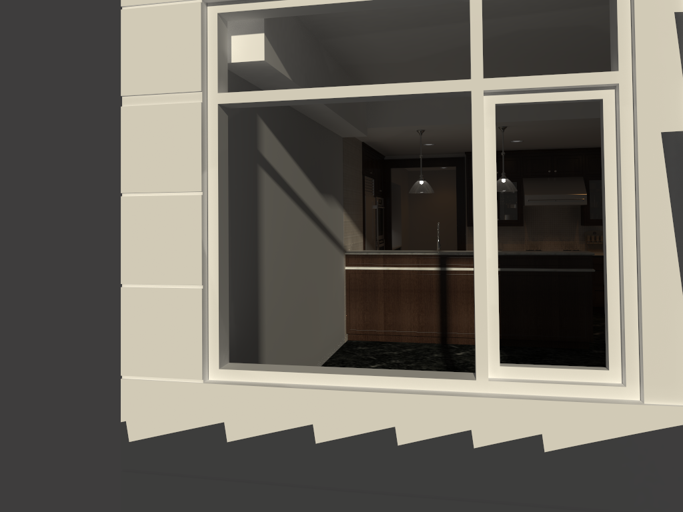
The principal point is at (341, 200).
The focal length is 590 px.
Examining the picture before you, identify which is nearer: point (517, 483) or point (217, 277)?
point (517, 483)

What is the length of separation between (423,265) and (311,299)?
1.82 meters

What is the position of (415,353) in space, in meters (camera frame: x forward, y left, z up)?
(6.51, -0.82, -1.70)

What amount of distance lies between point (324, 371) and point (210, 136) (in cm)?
150

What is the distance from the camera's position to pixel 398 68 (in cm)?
587

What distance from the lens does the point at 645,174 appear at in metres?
2.92

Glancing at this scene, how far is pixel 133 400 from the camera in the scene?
11.2 ft

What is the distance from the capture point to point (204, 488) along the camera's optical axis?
10.9 ft

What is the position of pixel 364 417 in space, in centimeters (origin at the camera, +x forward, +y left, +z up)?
(314, -12, -116)

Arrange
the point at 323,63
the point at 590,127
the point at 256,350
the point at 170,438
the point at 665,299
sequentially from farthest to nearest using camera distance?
the point at 590,127, the point at 323,63, the point at 256,350, the point at 170,438, the point at 665,299

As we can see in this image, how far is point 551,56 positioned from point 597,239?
5.03 metres

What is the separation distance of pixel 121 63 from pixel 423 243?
11.0 meters

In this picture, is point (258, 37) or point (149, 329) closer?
point (149, 329)

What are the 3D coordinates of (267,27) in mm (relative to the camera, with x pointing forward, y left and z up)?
(3697, 463, 1085)

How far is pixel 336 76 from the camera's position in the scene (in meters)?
5.55

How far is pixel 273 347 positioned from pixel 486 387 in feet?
6.57

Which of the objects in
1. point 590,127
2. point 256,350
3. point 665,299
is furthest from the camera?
point 590,127

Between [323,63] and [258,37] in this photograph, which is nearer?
[258,37]

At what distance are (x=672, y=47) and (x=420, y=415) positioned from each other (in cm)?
225

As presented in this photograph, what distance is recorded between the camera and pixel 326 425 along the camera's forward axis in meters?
3.18

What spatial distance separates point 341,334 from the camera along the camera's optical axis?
22.7 ft

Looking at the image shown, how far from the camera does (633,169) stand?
9.79ft

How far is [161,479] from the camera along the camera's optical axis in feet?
11.1
